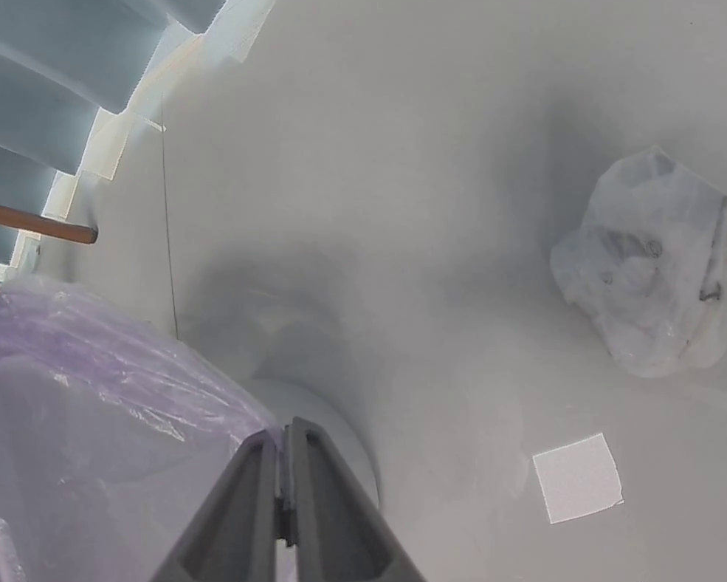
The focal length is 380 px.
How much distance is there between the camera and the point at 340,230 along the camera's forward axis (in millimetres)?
317

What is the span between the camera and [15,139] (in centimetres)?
42.6

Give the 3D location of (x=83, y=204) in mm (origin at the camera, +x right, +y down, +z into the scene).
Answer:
(-504, -146, 560)

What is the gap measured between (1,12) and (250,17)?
1.124ft

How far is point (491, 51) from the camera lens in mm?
274

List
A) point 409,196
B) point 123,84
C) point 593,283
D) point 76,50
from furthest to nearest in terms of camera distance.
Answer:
1. point 123,84
2. point 76,50
3. point 409,196
4. point 593,283

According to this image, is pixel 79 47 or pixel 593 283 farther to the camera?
pixel 79 47

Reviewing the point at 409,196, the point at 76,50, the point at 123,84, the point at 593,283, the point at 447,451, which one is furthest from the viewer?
the point at 123,84

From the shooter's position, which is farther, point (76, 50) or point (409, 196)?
point (76, 50)

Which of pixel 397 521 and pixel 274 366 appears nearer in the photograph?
pixel 397 521

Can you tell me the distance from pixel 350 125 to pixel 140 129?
403 millimetres

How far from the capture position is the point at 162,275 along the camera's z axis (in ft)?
1.366

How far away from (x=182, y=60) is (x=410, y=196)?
1.528 feet

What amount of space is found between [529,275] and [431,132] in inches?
5.29

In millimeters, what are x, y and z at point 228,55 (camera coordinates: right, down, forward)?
(-173, -315, 430)

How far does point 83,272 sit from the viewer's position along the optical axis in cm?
51.9

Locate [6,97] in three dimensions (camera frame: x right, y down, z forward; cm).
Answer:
(-55.4, -29.3, 38.5)

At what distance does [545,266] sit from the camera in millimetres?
245

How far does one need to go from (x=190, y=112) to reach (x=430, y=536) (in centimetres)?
53.7

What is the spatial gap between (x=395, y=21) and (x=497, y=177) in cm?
19.6

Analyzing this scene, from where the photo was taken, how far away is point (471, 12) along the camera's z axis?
28.5 cm

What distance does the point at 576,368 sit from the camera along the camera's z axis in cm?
22.9

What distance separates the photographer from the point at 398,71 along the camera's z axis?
311mm
